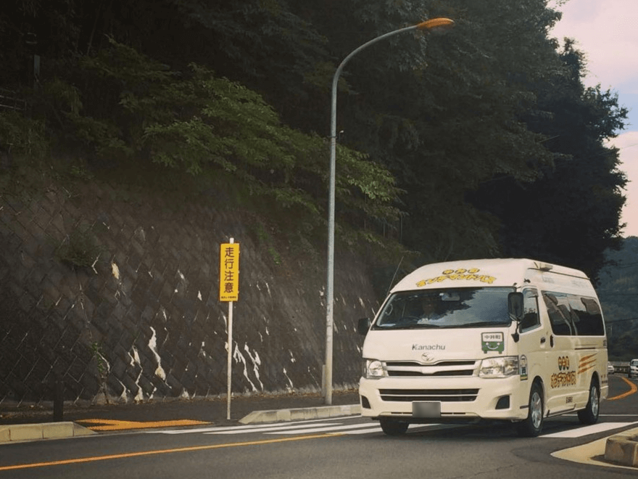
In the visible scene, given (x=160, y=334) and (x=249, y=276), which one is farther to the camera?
(x=249, y=276)

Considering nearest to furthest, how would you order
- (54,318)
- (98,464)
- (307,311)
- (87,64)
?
1. (98,464)
2. (54,318)
3. (87,64)
4. (307,311)

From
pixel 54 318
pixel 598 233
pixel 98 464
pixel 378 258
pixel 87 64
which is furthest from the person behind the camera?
pixel 598 233

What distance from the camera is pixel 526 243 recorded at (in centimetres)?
5168

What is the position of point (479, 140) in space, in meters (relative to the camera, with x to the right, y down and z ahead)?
(6.33, -3.90, 40.09)

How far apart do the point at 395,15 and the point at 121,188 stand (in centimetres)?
1188

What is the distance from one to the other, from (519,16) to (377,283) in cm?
1413

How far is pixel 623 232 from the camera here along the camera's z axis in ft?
180

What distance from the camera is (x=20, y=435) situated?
13989 millimetres

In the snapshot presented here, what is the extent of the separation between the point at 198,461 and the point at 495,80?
31121 mm

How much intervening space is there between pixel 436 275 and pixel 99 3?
1644 cm

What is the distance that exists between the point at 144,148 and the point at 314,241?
291 inches

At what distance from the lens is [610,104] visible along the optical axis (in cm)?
5467

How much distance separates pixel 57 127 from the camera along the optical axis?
2529cm

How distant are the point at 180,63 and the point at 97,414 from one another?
14.9m

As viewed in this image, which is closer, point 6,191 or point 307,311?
point 6,191

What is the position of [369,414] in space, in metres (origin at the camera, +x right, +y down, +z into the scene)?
(0.70, 2.44, 14.23)

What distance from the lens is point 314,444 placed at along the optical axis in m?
12.8

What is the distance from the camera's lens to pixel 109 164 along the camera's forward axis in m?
25.3

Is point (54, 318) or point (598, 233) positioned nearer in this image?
point (54, 318)

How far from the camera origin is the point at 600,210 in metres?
52.9

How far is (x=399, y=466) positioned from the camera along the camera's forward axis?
10530mm

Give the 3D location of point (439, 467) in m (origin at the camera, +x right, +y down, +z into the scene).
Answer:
(1.25, 2.35, 10.51)
